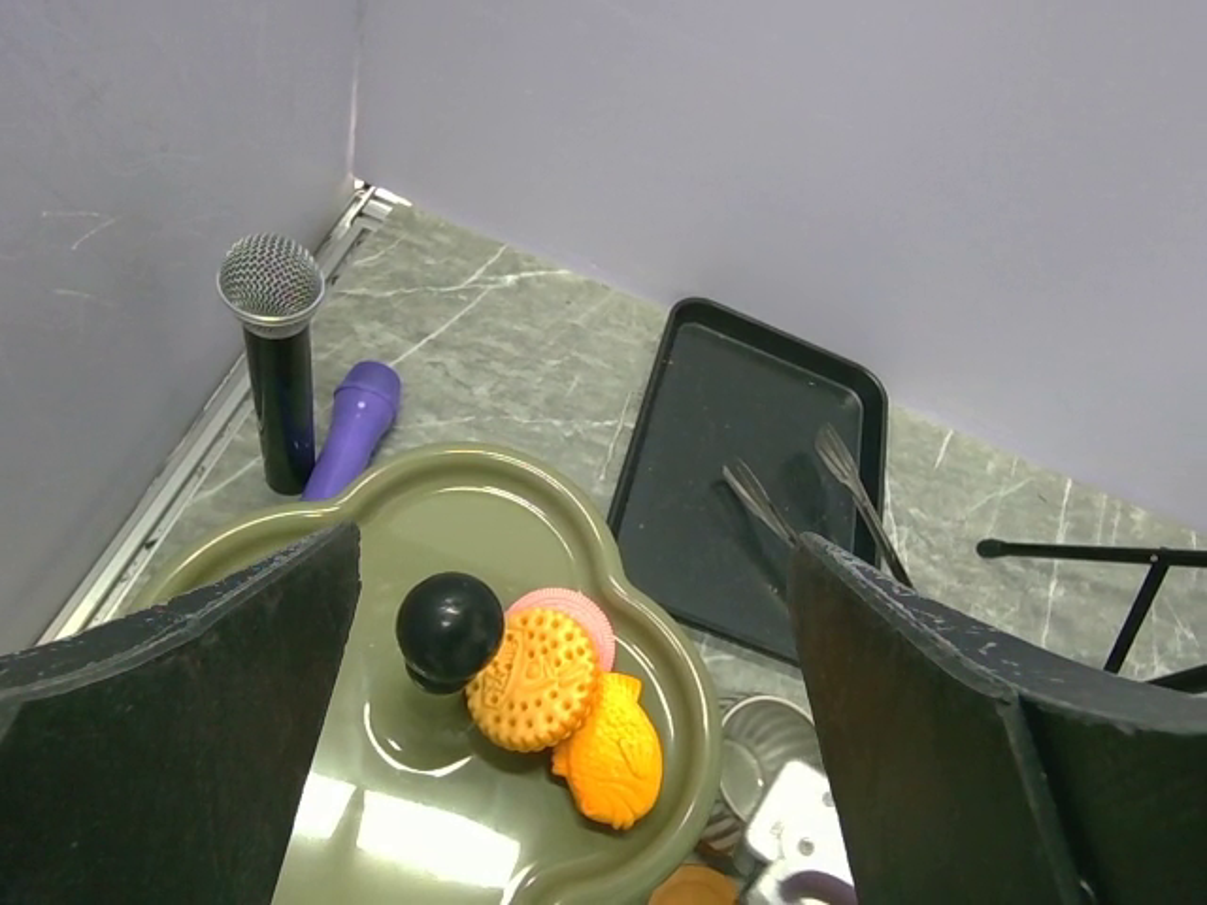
With pixel columns counted from the left edge, is the microphone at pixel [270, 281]'s column minus the centre column negative or positive?
Answer:
negative
Seen from the camera, does reaching the pink biscuit from its left put the hand between the microphone and the pink biscuit?
Answer:
yes
